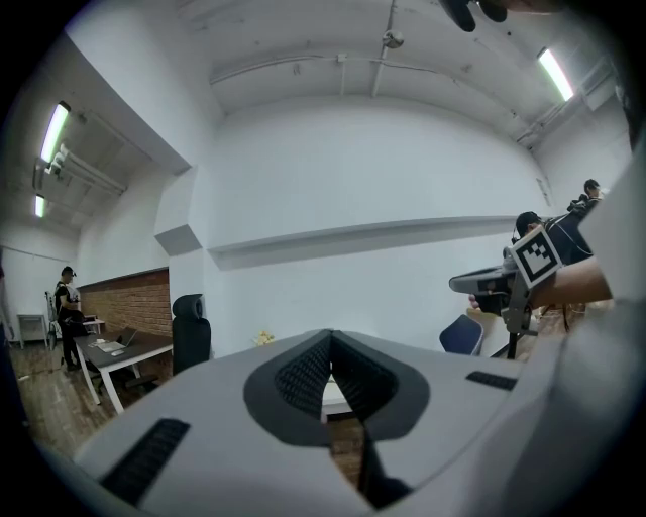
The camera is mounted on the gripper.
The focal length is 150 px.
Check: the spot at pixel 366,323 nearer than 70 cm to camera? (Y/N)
N
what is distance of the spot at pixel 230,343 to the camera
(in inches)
38.7 in
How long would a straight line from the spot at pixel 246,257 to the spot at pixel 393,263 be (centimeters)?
112.3 cm
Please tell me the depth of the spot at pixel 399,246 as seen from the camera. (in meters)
1.115 m
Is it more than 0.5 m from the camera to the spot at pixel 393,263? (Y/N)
Y
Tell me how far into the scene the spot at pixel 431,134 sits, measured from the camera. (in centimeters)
110.0 cm
